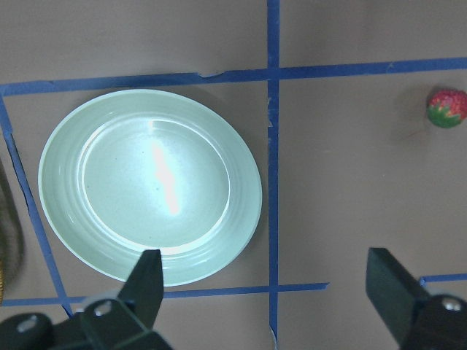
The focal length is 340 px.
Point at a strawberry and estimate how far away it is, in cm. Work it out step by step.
Pixel: (448, 103)
Opposite edges: (447, 90), (447, 127)
Apparent span = 127 − 90 = 37 px
True span ≈ 3.1 cm
Distance from the camera = focal length × true span ÷ apparent span = 340 × 3.1 ÷ 37 = 28.5 cm
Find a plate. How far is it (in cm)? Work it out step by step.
Pixel: (144, 170)
Opposite edges: (39, 173), (261, 199)
Apparent span = √((261 − 39)² + (199 − 173)²) = 224 px
True span ≈ 19.5 cm
Distance from the camera = focal length × true span ÷ apparent span = 340 × 19.5 ÷ 224 = 29.6 cm
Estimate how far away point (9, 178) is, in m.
0.320
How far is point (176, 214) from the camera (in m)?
0.334
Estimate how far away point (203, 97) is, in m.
0.294
